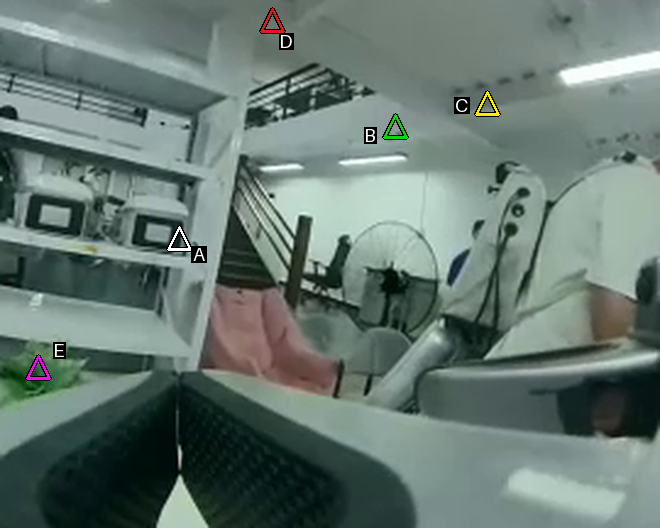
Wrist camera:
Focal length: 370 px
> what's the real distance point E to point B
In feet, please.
16.2 feet
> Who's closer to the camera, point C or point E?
point E
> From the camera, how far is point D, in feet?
7.5 feet
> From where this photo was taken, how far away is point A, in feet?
5.2 feet
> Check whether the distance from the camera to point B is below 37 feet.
yep
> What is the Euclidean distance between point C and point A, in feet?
10.9 feet
